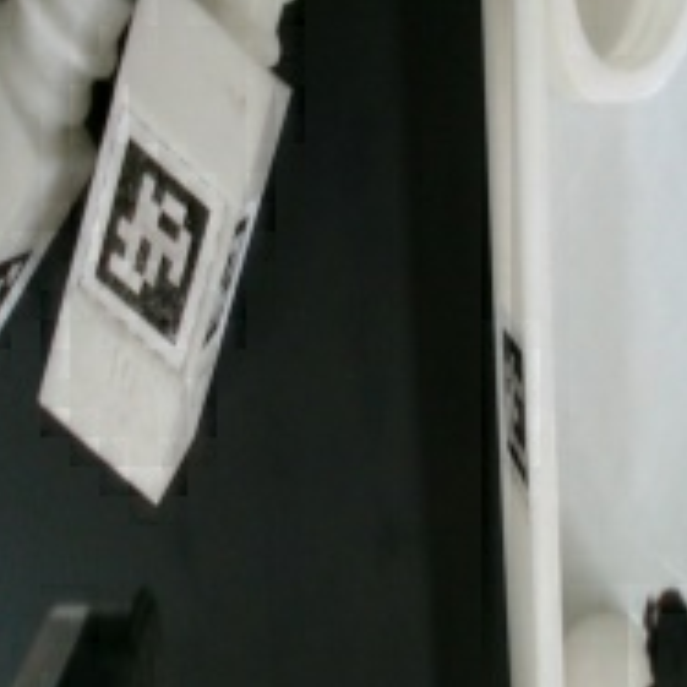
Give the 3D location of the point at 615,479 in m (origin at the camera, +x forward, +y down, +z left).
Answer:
(0.164, 0.022, -0.078)

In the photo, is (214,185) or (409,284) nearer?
(214,185)

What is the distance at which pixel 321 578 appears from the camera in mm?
172

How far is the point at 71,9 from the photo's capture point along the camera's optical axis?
132mm

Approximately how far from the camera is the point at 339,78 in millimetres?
156

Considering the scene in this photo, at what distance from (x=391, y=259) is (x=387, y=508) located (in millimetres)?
41

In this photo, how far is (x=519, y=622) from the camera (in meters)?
0.156

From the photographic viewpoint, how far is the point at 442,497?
0.551 feet

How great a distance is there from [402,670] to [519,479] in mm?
53

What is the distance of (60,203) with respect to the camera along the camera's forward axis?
152mm

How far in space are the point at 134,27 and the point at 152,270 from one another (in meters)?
0.029

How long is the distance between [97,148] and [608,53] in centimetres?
13.2

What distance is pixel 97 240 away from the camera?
0.435ft

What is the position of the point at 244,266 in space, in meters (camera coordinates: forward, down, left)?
(0.162, -0.012, 0.027)

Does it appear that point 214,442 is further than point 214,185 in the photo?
Yes

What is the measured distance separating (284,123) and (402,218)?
3.5 centimetres

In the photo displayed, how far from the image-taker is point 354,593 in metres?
0.172

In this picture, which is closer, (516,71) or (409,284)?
(516,71)

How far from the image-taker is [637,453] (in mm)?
163

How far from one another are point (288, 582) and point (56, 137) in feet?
0.295

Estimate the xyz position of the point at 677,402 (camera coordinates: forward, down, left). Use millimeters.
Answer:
(161, 9, -95)
